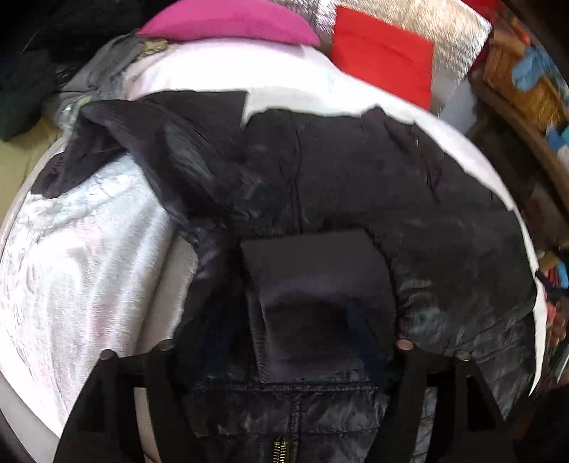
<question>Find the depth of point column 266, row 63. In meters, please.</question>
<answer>I'd say 0.33 meters.</answer>
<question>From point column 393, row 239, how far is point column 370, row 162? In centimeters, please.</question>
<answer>Estimated: 10 centimeters.</answer>
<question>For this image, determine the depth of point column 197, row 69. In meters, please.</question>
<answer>Roughly 0.33 meters.</answer>
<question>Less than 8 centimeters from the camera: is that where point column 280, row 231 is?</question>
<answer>no</answer>
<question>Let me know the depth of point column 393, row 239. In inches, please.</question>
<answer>The camera is 7 inches from point column 393, row 239.</answer>
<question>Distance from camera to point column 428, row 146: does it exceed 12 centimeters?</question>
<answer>yes</answer>
